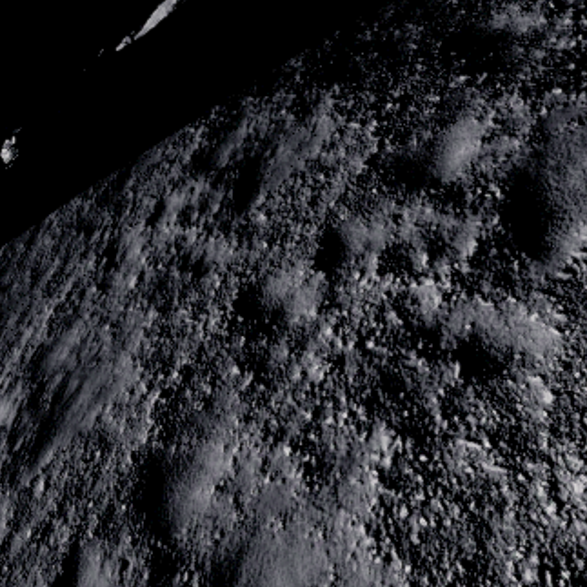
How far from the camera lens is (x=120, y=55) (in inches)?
744

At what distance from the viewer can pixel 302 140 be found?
805 cm

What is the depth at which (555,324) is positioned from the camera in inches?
158

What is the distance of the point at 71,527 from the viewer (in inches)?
214

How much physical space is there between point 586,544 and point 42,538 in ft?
16.3

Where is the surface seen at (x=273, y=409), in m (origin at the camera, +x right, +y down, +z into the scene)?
(-0.19, 1.04, 5.06)

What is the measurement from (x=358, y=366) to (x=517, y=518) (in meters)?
1.83

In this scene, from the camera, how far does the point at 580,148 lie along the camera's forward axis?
5.06m

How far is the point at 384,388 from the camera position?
4.50 metres

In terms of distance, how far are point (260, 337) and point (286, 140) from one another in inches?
139

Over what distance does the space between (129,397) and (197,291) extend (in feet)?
5.05

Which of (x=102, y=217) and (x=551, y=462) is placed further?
(x=102, y=217)

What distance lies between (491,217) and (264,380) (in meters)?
2.42

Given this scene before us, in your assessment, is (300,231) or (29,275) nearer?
(300,231)

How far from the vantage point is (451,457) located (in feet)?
12.4

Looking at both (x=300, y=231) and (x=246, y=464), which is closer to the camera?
(x=246, y=464)

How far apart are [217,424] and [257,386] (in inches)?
20.5

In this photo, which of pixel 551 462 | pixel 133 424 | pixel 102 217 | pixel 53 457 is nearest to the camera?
pixel 551 462

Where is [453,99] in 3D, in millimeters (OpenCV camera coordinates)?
(1689, -2069, 6710)

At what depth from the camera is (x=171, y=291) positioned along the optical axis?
749cm

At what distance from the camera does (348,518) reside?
3859 millimetres

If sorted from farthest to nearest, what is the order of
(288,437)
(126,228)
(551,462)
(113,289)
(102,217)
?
(102,217)
(126,228)
(113,289)
(288,437)
(551,462)

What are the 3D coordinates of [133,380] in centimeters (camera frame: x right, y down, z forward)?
(-189, 103, 660)
